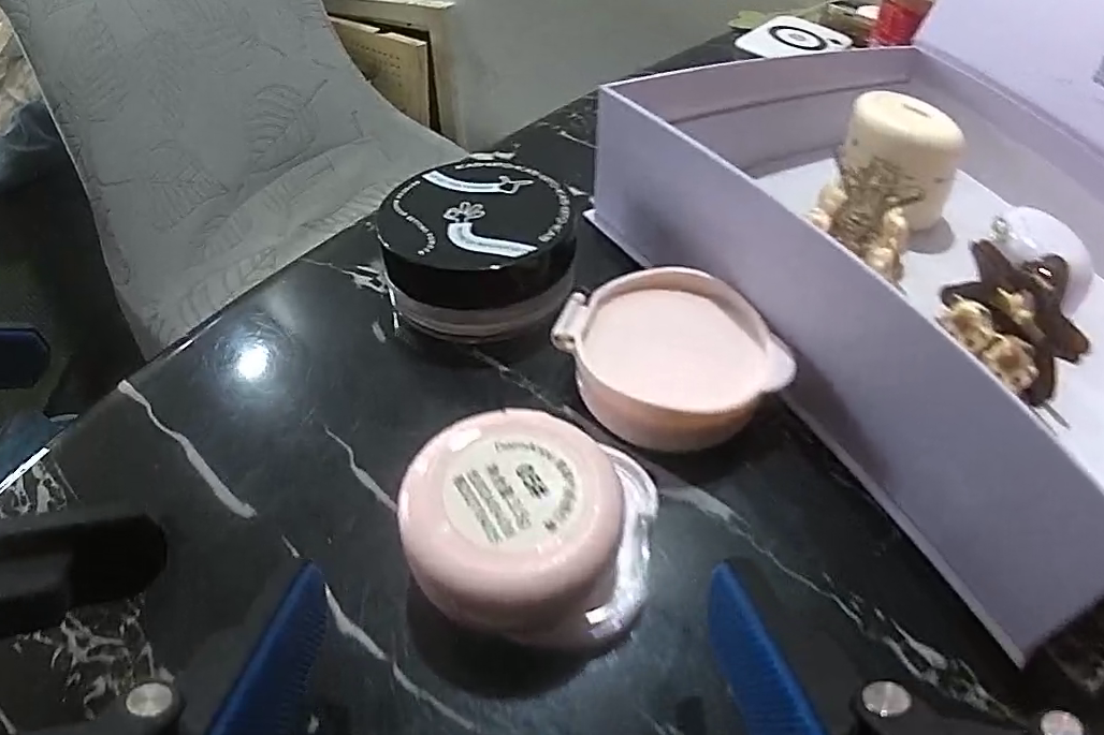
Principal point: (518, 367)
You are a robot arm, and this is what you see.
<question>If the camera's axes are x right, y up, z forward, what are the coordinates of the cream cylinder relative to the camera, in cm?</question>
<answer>(15.7, 9.6, 22.0)</answer>
